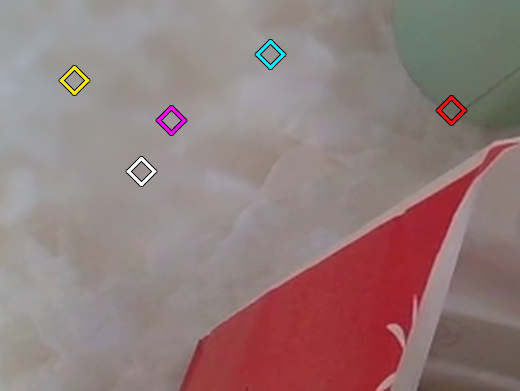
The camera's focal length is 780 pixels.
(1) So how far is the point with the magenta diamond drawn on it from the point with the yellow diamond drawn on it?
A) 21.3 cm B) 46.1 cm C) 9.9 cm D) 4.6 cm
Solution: D)
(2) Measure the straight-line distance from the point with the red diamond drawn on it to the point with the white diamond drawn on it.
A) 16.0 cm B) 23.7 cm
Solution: A)
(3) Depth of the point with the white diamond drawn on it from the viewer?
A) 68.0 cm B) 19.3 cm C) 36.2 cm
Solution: C)
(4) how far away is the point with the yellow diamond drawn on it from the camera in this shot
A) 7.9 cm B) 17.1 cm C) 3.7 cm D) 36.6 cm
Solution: D)
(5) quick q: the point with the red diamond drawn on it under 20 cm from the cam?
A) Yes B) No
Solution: B)
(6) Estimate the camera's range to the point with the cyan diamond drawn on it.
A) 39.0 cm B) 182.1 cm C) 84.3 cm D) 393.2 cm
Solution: A)
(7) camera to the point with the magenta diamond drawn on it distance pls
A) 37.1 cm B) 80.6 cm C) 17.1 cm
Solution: A)
